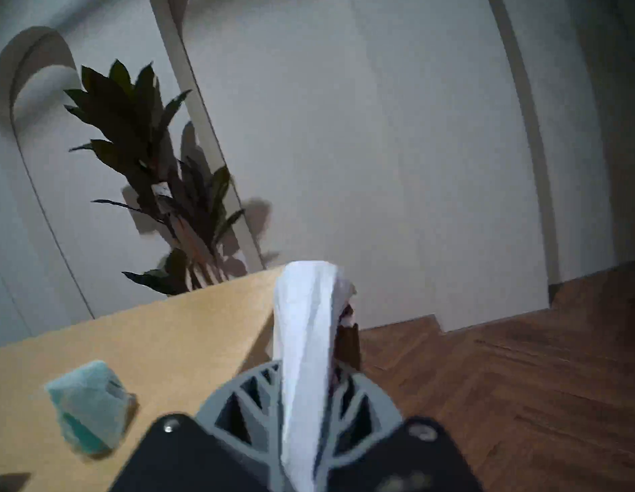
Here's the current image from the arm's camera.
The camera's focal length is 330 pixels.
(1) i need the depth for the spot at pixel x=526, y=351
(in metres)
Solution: Around 1.169 metres
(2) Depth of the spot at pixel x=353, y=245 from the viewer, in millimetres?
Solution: Around 1637 millimetres
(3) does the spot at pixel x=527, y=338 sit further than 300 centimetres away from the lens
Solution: No
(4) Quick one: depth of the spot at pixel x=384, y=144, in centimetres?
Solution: Around 149.6 centimetres
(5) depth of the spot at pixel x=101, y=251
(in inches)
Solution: Around 72.6 inches
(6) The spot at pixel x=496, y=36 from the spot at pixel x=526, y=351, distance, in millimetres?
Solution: Around 1203 millimetres
